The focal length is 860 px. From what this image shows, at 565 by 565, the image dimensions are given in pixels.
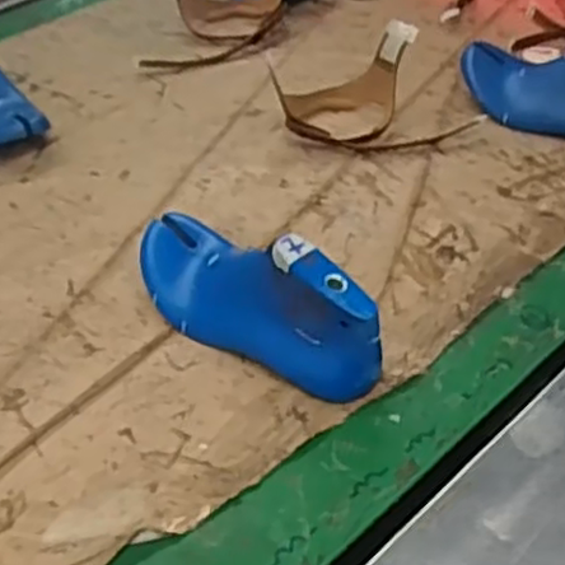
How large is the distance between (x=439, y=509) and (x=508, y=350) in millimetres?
159

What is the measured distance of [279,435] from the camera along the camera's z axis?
0.58 metres

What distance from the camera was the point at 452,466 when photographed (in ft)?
1.85

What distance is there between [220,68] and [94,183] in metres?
0.23

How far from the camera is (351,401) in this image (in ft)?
2.00

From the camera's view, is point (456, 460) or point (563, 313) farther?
point (563, 313)

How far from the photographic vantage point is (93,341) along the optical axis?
665 mm

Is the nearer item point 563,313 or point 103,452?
point 103,452

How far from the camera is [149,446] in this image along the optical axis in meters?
0.58

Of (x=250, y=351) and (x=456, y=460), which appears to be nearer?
(x=456, y=460)

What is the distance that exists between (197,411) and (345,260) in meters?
0.20

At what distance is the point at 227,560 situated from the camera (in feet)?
1.69

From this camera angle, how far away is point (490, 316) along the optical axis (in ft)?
2.21

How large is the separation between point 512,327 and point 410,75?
0.41 meters

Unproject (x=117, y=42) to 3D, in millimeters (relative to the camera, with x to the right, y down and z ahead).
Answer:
(-185, -266, 1034)

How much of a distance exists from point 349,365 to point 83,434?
190 mm

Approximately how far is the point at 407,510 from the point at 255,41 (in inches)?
25.76

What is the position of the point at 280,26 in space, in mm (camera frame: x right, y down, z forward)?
(0, -292, 1050)

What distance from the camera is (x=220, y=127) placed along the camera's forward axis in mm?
895

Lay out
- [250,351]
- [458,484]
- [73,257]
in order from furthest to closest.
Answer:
1. [73,257]
2. [250,351]
3. [458,484]

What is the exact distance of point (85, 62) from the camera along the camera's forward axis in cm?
99.8

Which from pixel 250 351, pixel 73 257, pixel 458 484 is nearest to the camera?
pixel 458 484

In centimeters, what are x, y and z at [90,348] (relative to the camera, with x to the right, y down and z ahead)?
(-14.5, 5.2, 66.0)
